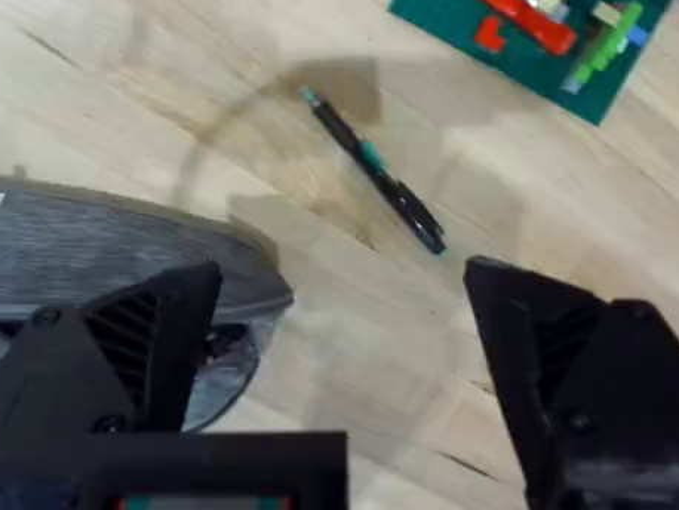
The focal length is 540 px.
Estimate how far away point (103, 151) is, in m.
0.334
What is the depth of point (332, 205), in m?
0.356
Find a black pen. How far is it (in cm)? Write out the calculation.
Position in the image: (399, 196)
Endpoints: (308, 87), (444, 248)
Size in the image = √((444 − 308)² + (248 − 87)²) = 211 px
Real size ≈ 13.6 cm
Depth = focal length × real size / size in the image = 540 × 13.6 / 211 = 34.8 cm
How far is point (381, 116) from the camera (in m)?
0.345
